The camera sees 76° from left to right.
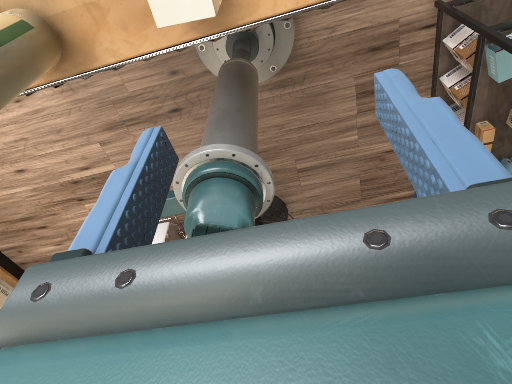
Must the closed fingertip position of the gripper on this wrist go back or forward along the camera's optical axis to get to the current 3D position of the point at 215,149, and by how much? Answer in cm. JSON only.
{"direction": "forward", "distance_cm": 37.0}

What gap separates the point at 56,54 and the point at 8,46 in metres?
0.08

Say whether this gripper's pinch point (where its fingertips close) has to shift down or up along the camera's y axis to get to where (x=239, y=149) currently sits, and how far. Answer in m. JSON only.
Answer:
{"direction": "up", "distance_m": 0.035}

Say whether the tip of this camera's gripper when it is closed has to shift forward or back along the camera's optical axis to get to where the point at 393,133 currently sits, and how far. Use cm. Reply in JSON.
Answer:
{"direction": "back", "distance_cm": 2.8}

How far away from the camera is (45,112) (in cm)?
149.5

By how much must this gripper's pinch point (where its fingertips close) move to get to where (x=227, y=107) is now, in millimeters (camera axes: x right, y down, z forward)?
(-64, -144, 539)

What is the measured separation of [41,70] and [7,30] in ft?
0.17

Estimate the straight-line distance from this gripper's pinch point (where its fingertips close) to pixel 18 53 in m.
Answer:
0.35

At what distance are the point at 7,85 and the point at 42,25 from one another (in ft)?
0.37

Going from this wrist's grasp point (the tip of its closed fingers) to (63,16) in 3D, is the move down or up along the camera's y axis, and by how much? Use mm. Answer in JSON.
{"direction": "up", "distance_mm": 185}

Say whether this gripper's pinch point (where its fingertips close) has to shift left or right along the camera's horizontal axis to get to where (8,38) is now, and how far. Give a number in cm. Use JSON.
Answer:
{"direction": "left", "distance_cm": 26.7}

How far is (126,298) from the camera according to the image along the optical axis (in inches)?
2.53

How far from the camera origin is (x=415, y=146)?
9.6cm

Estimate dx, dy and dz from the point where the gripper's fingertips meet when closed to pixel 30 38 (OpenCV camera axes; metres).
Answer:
(-0.262, -0.142, 0.226)

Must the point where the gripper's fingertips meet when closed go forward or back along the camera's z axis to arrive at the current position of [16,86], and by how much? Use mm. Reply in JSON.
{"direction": "forward", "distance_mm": 203}

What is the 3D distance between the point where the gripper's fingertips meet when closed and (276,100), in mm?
1349

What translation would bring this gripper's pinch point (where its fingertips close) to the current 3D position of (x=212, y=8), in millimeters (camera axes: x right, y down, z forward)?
(-46, -141, 162)

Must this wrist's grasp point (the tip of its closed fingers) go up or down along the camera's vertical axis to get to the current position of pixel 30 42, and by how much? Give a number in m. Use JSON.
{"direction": "up", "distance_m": 0.137}

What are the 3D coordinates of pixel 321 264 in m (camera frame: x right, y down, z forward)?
(0.012, 0.013, 0.058)

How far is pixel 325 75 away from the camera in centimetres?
136.8
